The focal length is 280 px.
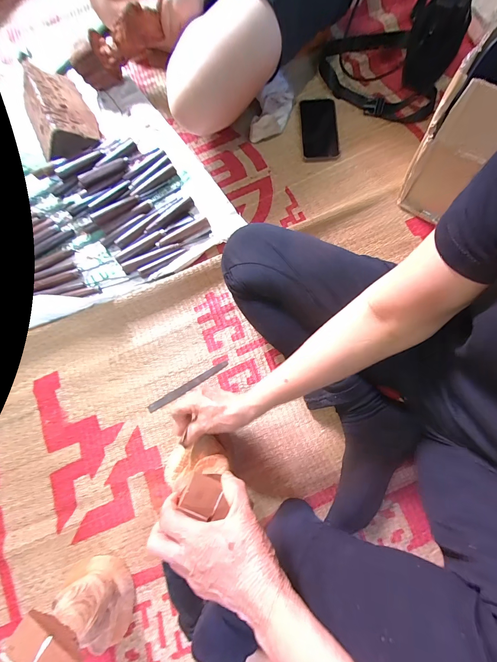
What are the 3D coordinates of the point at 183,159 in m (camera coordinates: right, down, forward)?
(-0.137, -0.361, 0.598)

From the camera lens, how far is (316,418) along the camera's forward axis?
0.49 metres

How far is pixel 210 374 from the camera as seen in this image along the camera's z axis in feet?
1.68

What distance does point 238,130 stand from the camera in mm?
614

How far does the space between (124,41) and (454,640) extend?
915 mm

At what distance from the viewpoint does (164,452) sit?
0.49 m

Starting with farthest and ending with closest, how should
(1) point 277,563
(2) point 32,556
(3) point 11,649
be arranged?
(2) point 32,556, (3) point 11,649, (1) point 277,563

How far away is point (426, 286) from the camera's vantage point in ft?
0.78

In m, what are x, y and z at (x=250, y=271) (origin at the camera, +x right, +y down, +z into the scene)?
(0.004, -0.087, 0.419)

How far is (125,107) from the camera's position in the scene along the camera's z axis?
2.072 feet

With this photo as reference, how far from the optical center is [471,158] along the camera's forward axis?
1.384 feet

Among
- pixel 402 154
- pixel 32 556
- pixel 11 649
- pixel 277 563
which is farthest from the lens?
pixel 402 154

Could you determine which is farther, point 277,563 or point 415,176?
point 415,176

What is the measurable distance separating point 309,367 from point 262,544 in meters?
0.19

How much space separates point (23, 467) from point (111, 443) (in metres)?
0.15

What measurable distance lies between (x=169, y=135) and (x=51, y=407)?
1.971 ft

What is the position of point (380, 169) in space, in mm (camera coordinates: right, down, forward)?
(271, -331, 582)

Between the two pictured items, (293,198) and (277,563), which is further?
(293,198)

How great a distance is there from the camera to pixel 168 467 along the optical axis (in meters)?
0.46

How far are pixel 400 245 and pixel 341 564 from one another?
1.713ft

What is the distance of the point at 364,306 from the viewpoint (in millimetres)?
319

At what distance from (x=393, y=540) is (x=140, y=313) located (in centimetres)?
56.5
